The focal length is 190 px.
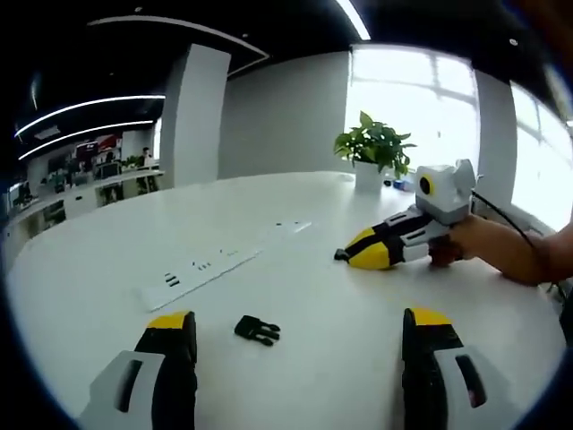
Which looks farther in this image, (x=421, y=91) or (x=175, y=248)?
(x=421, y=91)

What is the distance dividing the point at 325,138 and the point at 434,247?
2305 millimetres

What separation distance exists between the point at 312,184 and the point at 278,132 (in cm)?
206.1

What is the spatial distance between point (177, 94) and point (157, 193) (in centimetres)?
205.0

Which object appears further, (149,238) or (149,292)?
(149,238)

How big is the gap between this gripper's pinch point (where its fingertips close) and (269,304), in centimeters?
4.9

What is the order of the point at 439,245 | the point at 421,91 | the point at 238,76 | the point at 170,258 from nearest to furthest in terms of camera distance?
the point at 439,245
the point at 170,258
the point at 421,91
the point at 238,76

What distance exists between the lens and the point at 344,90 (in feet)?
6.15

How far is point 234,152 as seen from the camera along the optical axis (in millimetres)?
3017

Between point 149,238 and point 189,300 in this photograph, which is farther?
point 149,238

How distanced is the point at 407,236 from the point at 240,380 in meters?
0.23

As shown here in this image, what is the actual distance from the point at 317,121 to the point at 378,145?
1.82 meters

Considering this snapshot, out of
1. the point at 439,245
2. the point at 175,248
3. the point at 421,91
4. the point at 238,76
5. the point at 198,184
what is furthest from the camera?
the point at 238,76

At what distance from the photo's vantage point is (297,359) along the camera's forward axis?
0.360ft

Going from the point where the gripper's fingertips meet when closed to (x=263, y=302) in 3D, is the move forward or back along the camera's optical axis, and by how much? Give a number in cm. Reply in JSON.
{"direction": "forward", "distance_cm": 3.9}

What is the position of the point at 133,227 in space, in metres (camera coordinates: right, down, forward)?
(-0.324, 0.006, 0.278)

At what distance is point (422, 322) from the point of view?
0.244ft

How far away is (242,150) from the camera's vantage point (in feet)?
9.56

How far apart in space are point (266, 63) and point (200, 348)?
344.7cm

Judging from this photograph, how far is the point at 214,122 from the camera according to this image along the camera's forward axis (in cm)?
213.6

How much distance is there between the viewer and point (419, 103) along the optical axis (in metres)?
1.53

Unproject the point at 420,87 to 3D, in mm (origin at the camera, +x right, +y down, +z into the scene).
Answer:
(1500, -1652, 1435)

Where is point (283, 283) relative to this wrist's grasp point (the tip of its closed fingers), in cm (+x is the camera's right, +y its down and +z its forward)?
(-1.0, 1.1, 6.8)

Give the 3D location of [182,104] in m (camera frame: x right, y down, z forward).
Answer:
(-1.375, -1.467, 1.649)

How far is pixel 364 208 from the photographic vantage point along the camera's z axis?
50.2cm

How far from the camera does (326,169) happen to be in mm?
2309

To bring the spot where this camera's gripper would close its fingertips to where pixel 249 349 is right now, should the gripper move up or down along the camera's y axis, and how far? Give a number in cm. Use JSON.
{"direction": "down", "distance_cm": 4.0}
